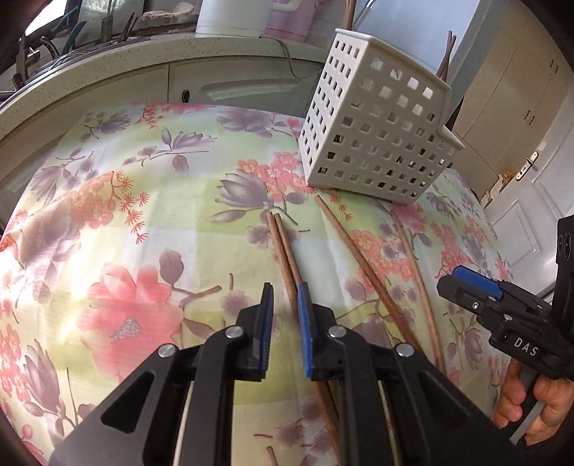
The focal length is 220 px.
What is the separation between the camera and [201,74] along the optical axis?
1.037 ft

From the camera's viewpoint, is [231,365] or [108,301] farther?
[108,301]

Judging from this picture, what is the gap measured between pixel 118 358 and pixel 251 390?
8.2cm

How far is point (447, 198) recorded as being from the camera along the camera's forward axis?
31.2 centimetres

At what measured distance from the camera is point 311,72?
1.622ft

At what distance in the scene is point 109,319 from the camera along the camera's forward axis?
0.098 metres

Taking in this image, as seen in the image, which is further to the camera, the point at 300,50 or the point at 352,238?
the point at 300,50

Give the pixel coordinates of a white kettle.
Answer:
(229, 14)

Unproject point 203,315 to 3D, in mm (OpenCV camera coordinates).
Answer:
(-49, 48, 121)

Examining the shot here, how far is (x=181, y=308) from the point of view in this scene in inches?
4.69

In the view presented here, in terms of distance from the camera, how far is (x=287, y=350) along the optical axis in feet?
0.400

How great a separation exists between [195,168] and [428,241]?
261 millimetres

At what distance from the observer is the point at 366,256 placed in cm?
18.1

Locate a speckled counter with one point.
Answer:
[107, 72]

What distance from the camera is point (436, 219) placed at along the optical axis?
0.837ft

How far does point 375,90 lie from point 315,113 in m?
0.078

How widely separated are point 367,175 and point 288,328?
0.154 meters

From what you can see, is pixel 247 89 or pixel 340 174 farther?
pixel 247 89

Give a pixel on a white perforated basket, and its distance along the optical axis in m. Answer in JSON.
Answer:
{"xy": [377, 143], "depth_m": 0.165}

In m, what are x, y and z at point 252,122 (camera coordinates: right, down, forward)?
(-0.042, -0.146, 0.254)
